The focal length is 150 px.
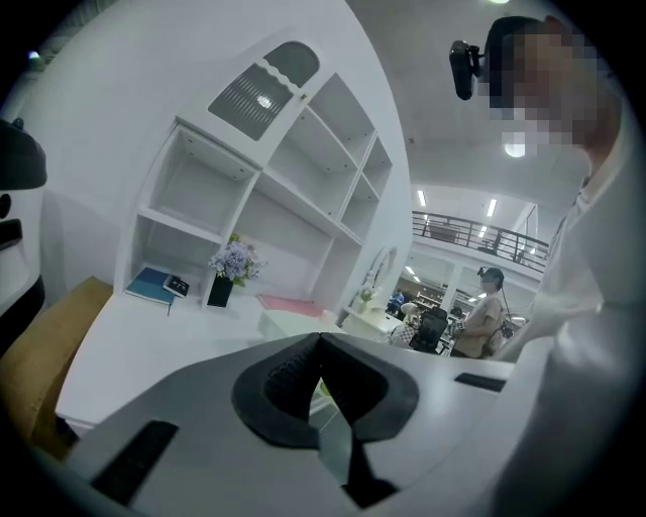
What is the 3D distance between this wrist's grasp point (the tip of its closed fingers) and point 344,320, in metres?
1.40

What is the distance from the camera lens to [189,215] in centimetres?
46.6

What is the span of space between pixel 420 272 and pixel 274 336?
440.4 centimetres

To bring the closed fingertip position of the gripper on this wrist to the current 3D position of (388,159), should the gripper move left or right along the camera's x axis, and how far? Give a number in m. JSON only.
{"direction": "right", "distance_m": 0.428}

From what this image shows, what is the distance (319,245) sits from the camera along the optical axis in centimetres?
99.2

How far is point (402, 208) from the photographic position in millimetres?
1705

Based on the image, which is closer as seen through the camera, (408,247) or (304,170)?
(304,170)

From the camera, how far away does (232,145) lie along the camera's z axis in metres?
0.33

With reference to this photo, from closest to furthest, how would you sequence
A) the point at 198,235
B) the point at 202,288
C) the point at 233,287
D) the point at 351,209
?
the point at 198,235 < the point at 202,288 < the point at 233,287 < the point at 351,209

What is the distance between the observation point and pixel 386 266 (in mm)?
1818

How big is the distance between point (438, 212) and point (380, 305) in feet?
12.53

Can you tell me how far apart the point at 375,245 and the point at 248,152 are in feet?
4.48

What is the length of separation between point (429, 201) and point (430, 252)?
63.03 inches

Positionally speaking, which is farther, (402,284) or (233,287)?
(402,284)

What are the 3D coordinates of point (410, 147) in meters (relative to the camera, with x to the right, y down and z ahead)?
(2.667, -3.362, 3.627)

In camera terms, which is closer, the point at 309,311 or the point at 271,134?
the point at 271,134

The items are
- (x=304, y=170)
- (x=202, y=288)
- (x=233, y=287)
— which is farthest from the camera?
(x=304, y=170)

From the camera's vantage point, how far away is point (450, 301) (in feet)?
9.45

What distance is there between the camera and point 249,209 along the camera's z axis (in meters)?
0.64

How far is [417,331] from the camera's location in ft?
7.52

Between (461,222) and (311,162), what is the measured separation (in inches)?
178.14

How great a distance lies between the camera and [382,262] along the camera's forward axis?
163.0 centimetres

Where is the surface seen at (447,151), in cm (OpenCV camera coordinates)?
(354.6, -302.8, 304.1)

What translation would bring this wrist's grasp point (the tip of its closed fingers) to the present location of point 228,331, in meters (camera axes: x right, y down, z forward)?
(-0.296, 0.172, 0.293)

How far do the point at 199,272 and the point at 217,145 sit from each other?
49.0cm

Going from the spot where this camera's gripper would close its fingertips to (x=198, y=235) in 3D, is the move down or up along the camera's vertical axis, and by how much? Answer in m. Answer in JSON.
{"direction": "up", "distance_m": 0.119}

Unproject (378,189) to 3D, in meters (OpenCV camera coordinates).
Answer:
(0.366, -0.456, 0.912)
